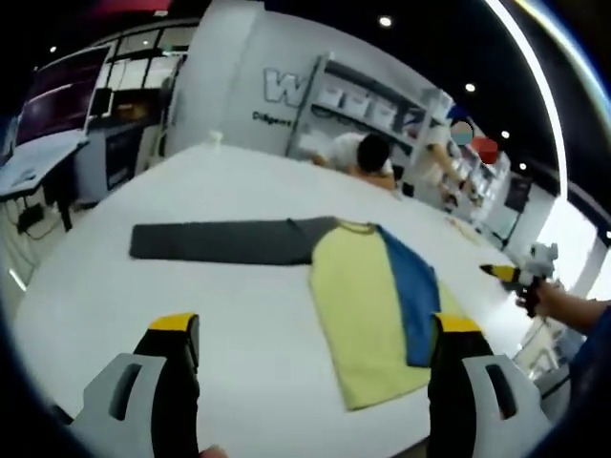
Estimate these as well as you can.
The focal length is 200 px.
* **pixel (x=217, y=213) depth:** 0.391 m
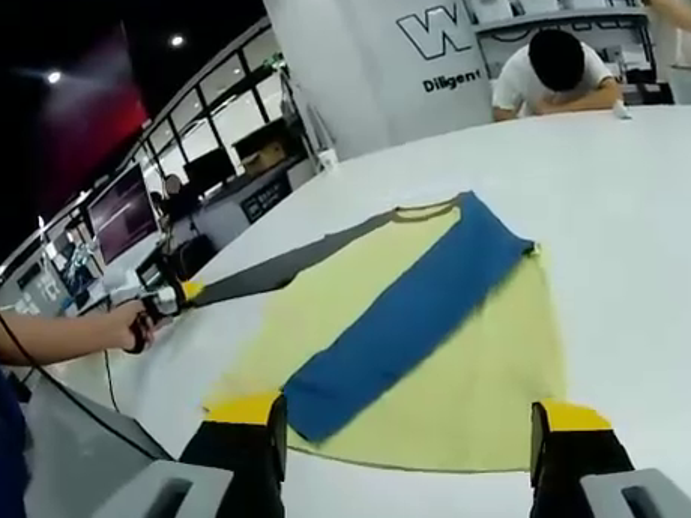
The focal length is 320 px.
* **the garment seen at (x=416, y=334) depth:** 0.286 m
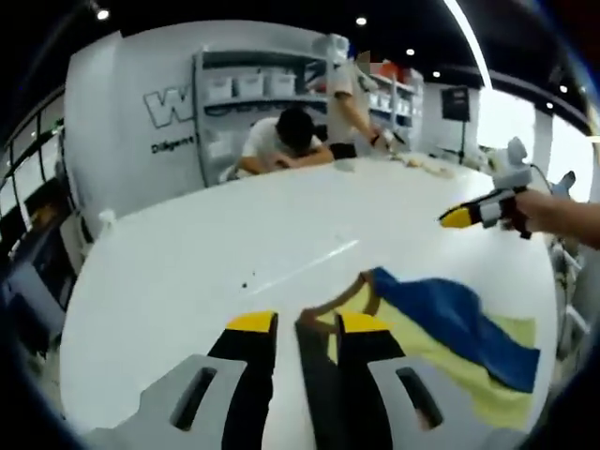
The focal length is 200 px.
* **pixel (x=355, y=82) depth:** 1.166 m
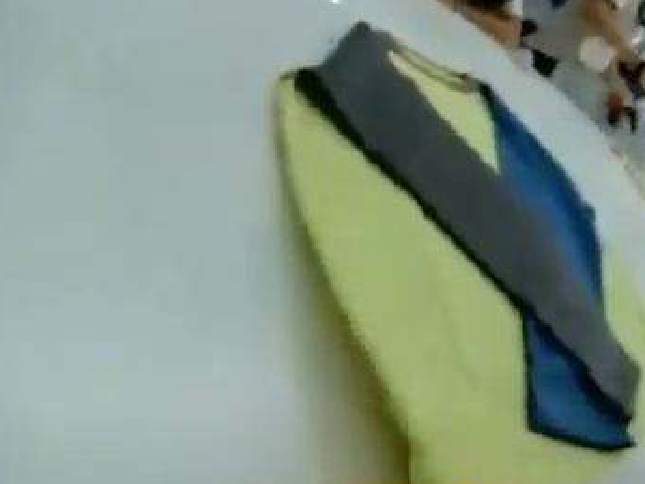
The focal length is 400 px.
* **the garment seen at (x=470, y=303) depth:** 0.194 m
